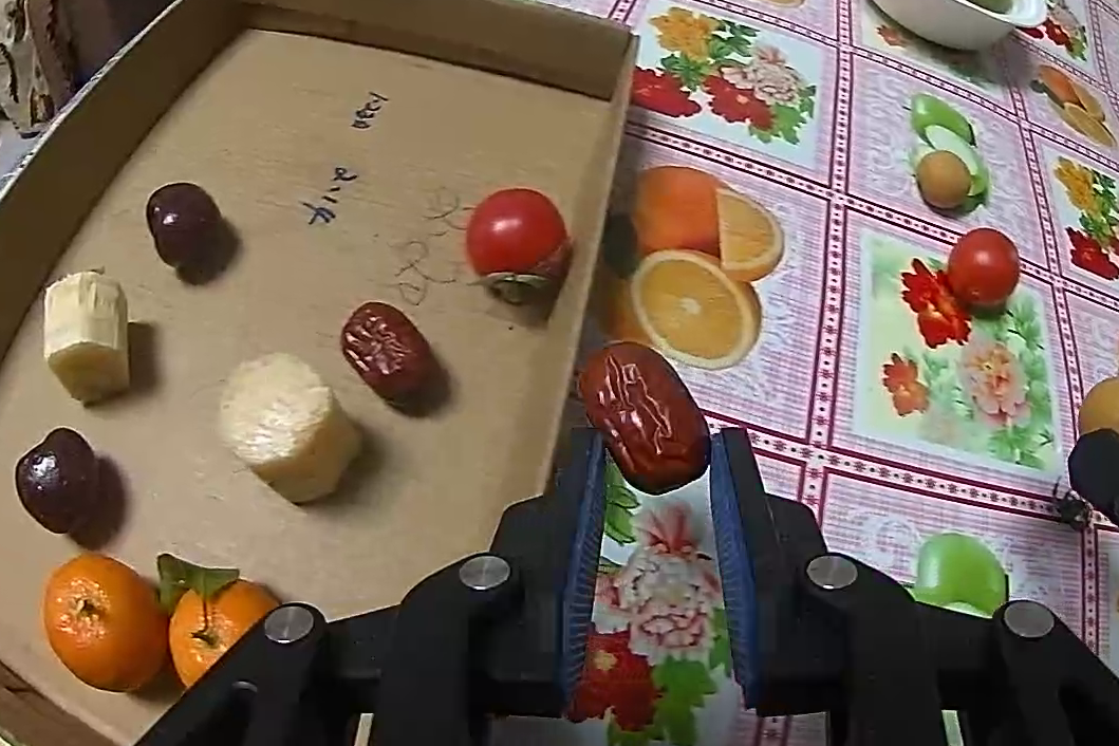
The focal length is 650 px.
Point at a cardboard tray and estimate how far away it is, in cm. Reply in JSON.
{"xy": [435, 21], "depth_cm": 25.6}
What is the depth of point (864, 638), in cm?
6.5
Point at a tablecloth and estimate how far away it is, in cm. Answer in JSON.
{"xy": [953, 391], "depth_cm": 22.8}
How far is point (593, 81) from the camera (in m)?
0.270
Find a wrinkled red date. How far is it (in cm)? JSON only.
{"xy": [644, 430], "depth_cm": 11.9}
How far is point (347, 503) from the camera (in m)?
0.157
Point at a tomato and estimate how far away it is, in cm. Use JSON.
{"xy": [517, 235], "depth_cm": 19.3}
